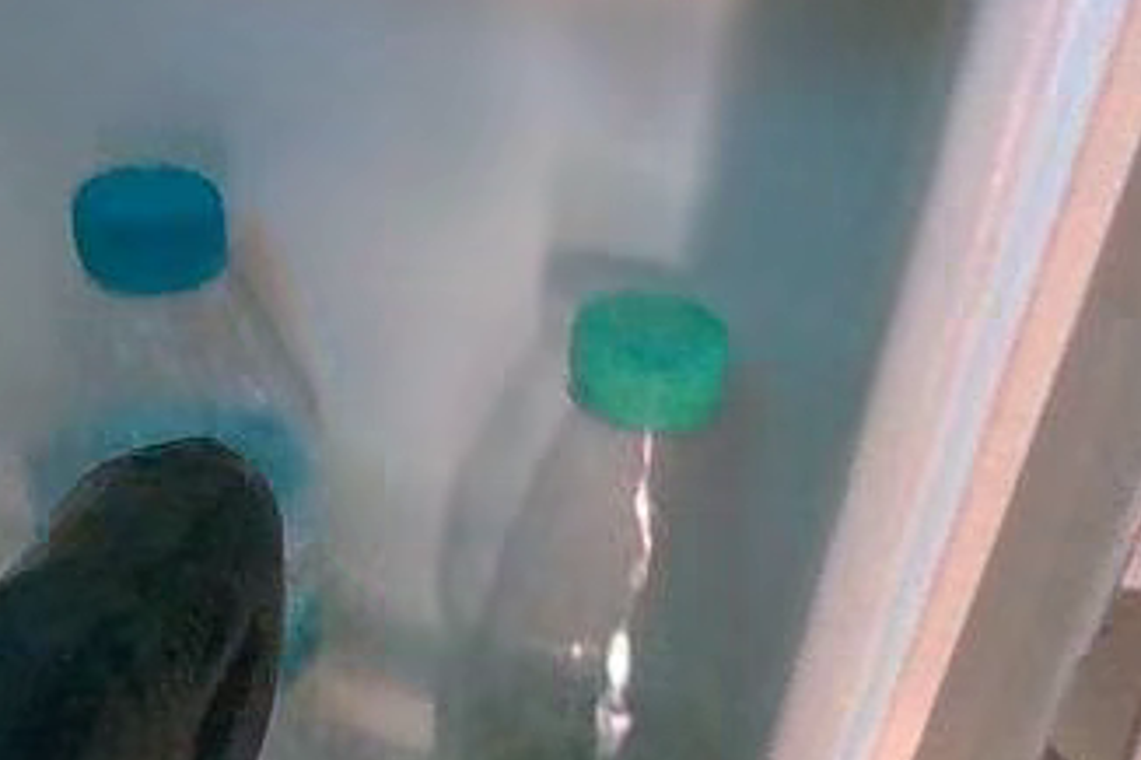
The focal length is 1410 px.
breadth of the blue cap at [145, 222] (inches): 1.1
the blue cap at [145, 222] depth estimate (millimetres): 267
